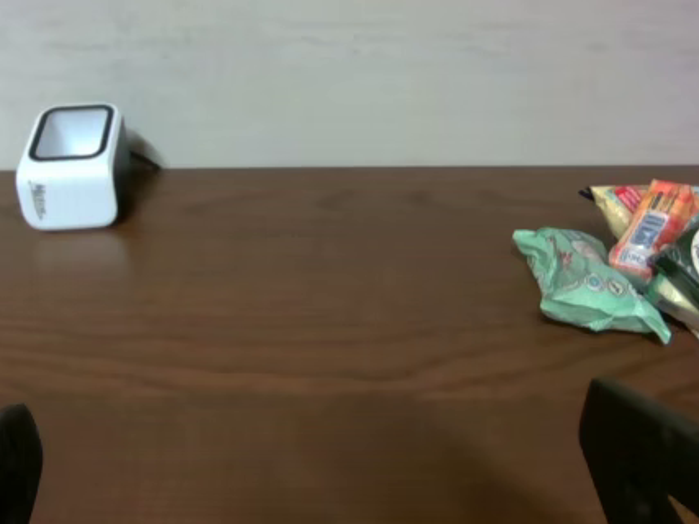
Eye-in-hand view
Input: How far does the surface at (272, 187) sit from the surface at (15, 487), in inches? A rough figure will do. Don't use digits.
Output: twenty inches
Input: So how far away from us is the surface at (650, 48) in this picture, in inches? A rough figure will do. Don't use digits.
Output: twenty-two inches
Input: Camera-to-surface at (15, 487) range, in inches? A rough figure will do. Don't use digits.
Output: three inches
Input: Given the surface at (449, 248) and the surface at (272, 187), return the one closer to the camera.
Output: the surface at (449, 248)
Input: Work out how far the surface at (130, 315) is from the camera's viewpoint. Answer in inches. A rough figure will do. Don't use digits.
Output: fifteen inches
Input: Report the depth value at the surface at (359, 130). Answer in inches. A rough figure will do. Don't use digits.
Output: twenty-three inches
